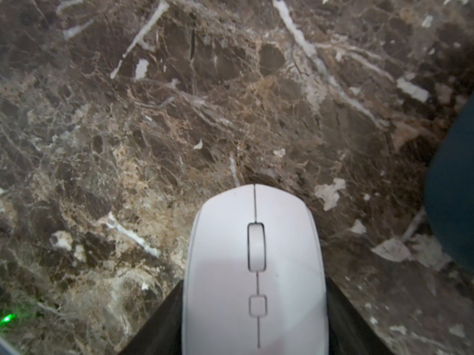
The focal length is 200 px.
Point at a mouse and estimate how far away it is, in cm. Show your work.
Position in the image: (256, 269)
Endpoints: (186, 269), (323, 269)
Size in the image = 323 − 186 = 137 px
Actual size ≈ 5.4 cm
Distance = focal length × actual size / size in the image = 200 × 5.4 / 137 = 7.9 cm
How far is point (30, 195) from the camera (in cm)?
13.5
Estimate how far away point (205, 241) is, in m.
0.079
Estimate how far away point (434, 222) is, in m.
0.098
